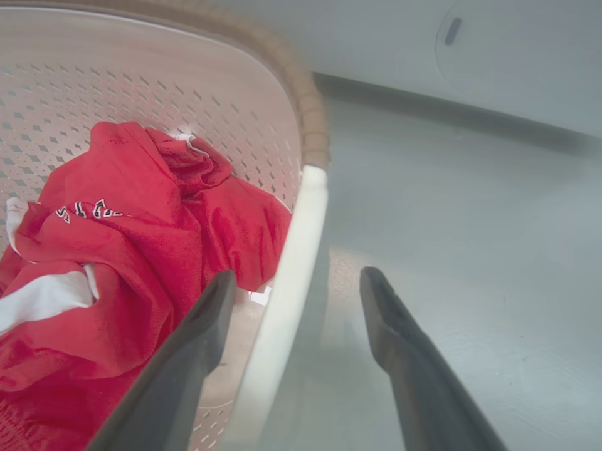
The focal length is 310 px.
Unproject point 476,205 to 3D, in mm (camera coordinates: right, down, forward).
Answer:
(110, -13, 198)

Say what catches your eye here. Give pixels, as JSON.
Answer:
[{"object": "white appliance", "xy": [518, 44]}]

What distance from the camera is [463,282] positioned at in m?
0.195

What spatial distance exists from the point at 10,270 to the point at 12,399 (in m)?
0.093

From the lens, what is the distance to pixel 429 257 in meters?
0.198

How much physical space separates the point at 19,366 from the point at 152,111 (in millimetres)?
149

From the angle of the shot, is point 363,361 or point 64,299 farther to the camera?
point 363,361

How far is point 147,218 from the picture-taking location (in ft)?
0.582

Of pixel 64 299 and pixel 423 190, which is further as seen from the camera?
pixel 423 190

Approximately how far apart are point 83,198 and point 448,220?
0.222 m

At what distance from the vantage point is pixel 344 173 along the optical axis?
21.4 centimetres

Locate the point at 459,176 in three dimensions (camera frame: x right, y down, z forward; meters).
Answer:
(0.100, -0.031, 0.201)

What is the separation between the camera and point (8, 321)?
0.133 m

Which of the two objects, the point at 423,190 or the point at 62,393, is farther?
the point at 423,190

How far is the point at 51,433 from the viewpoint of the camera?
134 mm

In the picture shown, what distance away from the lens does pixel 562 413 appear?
0.564 ft

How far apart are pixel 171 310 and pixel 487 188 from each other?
0.686 feet

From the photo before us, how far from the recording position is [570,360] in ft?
0.577
